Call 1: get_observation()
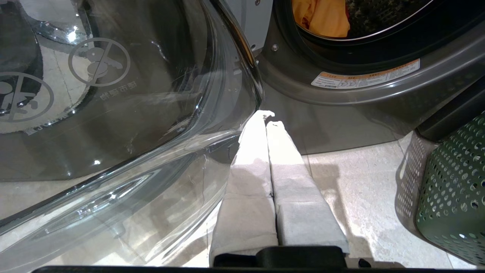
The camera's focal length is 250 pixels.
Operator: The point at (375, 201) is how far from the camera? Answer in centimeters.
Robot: about 72.7 cm
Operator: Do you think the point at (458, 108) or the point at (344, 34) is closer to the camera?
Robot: the point at (344, 34)
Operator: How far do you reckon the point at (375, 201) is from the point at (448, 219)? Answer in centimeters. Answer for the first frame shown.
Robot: about 18.4 cm
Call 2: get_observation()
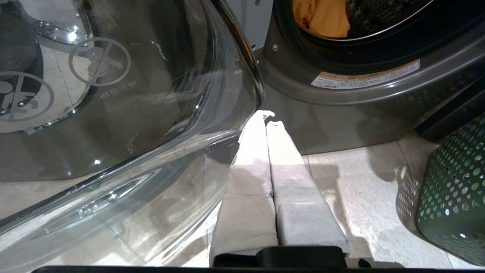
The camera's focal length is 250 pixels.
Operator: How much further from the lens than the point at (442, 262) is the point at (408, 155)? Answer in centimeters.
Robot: about 15.3 cm
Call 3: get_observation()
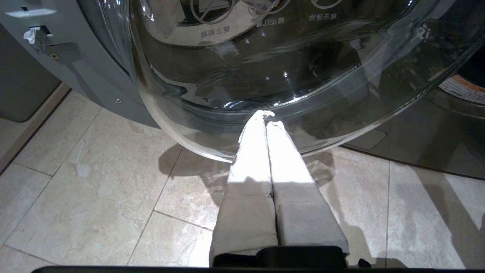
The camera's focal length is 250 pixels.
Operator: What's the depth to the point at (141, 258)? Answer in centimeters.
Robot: about 64.5 cm
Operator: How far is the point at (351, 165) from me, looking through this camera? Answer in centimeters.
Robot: about 78.5 cm
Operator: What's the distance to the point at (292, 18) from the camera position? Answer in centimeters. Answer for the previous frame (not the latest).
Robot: about 36.5 cm
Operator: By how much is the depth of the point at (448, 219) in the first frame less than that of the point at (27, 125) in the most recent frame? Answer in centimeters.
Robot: 25.0 cm
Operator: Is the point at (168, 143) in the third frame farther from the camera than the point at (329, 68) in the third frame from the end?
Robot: yep
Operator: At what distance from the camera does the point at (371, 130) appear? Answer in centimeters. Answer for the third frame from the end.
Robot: about 69.2 cm
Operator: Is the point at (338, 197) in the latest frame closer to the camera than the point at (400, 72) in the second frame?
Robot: nope
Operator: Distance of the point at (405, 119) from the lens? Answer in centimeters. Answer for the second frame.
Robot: about 66.9 cm
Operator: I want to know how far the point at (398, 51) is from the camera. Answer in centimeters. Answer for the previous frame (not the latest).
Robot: about 49.4 cm
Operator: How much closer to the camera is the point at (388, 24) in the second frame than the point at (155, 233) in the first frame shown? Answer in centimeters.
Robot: 11.7 cm
